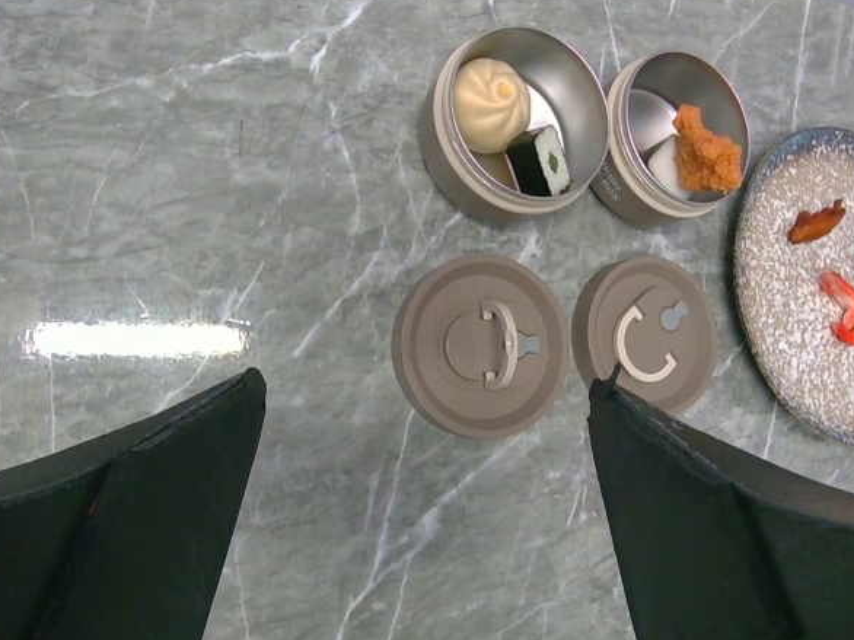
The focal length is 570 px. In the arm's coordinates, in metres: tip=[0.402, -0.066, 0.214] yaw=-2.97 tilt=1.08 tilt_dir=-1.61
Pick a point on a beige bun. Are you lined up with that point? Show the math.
Beige bun: at (493, 95)
Spot straight below the gripper: (312, 400)
Offset right in the picture ≈ 0.090 m
Offset up in the picture ≈ 0.184 m
Picture right, in the arm's axes = (cos(yaw), sin(yaw)) = (cos(-2.97), sin(-2.97)) = (-0.985, -0.171)
Picture up, in the arm's axes = (-sin(yaw), cos(yaw)) = (0.171, -0.985)
Move = offset right × picture right + offset up × picture up = 0.090 × (-0.985, -0.171) + 0.184 × (0.171, -0.985) = (-0.057, -0.197) m
Target = tip + move = (0.402, -0.066) + (-0.057, -0.197) = (0.345, -0.263) m
Length of the move = √((-0.057)² + (-0.197)²) = 0.205 m
Lined up (within 0.02 m)? 0.205 ≥ 0.02, so no
